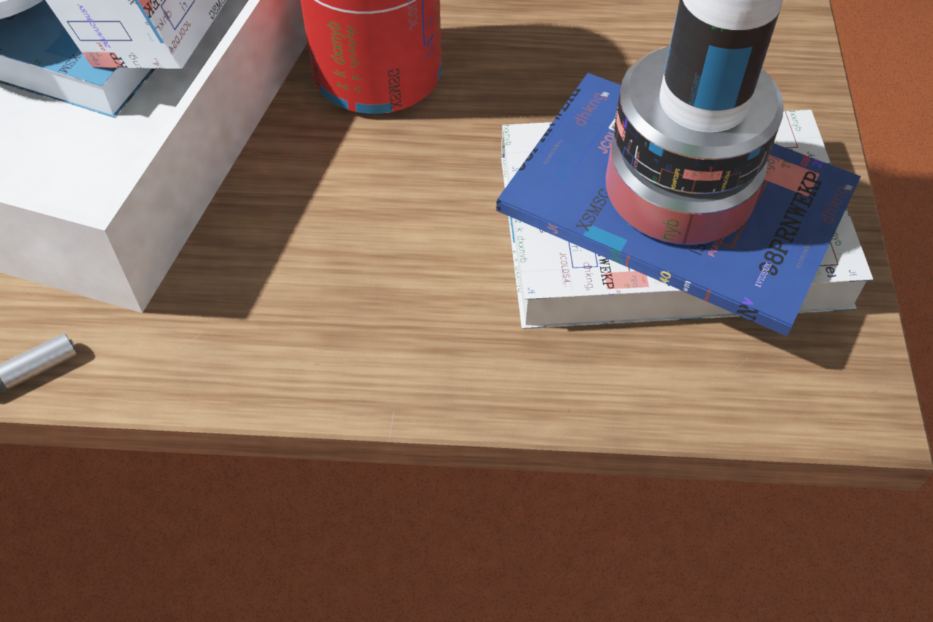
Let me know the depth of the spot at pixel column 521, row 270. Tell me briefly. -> Maybe 56.7 centimetres.
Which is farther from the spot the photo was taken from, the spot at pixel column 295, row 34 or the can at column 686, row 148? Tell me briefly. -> The spot at pixel column 295, row 34.
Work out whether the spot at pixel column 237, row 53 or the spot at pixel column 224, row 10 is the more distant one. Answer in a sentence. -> That's the spot at pixel column 224, row 10.
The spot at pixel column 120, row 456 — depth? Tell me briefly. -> About 122.2 centimetres.
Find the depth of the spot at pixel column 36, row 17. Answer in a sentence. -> The depth is 68.2 centimetres.
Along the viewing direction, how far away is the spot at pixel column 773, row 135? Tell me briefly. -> About 52.1 centimetres.
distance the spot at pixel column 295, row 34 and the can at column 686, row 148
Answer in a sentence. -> It comes to 30.7 centimetres.
